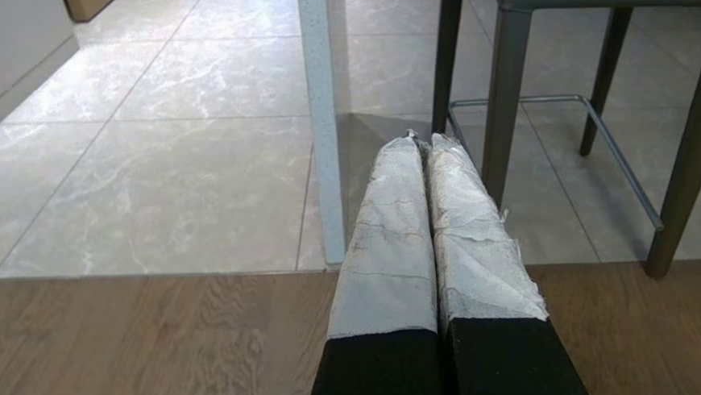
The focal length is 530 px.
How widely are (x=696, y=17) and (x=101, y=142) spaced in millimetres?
2234

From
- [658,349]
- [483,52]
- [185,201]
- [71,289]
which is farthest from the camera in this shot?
[483,52]

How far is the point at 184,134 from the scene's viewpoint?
1.500m

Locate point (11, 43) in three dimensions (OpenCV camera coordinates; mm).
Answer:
(-1061, -485, 1656)

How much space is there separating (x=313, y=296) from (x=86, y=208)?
62.3cm

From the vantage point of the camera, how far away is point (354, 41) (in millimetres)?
1972

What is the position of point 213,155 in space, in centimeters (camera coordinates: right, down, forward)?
(-36.5, -11.5, 141.2)

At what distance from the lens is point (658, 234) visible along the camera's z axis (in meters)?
0.963

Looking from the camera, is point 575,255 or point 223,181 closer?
point 575,255

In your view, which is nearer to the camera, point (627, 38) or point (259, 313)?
point (259, 313)

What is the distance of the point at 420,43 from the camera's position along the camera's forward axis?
6.310 ft

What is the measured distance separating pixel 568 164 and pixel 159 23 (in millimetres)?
1741

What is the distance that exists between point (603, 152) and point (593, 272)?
45.0 cm

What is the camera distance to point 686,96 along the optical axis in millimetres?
1556

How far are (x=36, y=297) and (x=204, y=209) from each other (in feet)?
1.217

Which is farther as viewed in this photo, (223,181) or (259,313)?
(223,181)

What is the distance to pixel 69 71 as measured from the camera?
1.863 m

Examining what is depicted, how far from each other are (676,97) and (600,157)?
45.7cm

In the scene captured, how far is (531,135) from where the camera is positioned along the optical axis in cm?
143.0

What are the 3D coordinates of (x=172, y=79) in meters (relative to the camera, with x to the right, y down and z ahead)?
(-0.604, -0.402, 1.781)

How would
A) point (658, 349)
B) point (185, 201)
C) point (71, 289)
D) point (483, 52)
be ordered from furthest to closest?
point (483, 52) > point (185, 201) > point (71, 289) > point (658, 349)

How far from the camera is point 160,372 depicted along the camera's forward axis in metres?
0.915

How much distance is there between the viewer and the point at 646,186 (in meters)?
1.236
